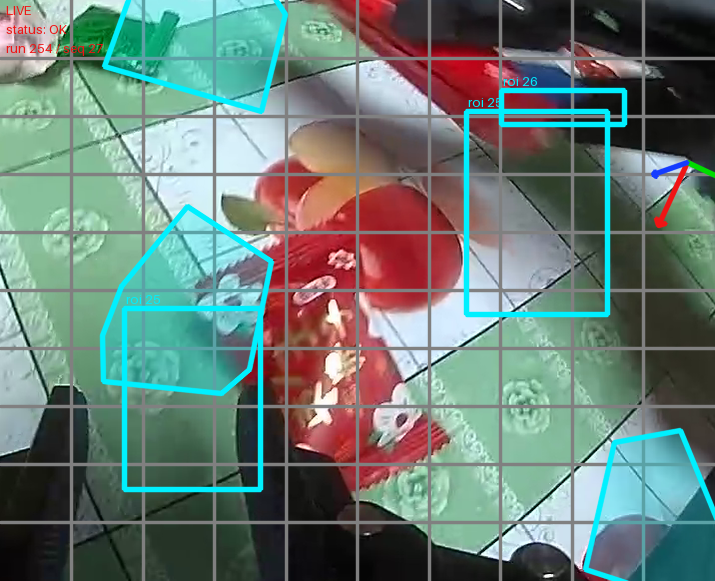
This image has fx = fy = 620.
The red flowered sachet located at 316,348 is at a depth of 15.8 cm.
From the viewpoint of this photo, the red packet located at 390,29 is 16.7 cm away.
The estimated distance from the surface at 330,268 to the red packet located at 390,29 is 7.1 cm.
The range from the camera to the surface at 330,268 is 16.3 cm.
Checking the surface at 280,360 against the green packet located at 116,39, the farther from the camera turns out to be the green packet located at 116,39.
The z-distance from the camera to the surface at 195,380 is 17.4 cm.
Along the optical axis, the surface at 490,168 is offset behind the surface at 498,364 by 5.5 cm.
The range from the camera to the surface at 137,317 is 18.0 cm.
